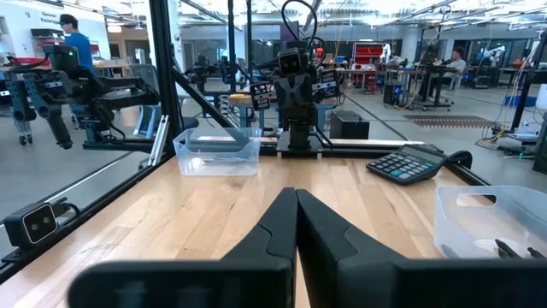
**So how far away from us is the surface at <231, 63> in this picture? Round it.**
2.2 m

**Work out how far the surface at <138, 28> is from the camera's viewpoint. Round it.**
4.4 m

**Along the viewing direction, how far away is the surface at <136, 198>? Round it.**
0.5 m

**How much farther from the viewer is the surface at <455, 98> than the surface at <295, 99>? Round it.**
4.8 m

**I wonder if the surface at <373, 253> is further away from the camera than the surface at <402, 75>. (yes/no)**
no

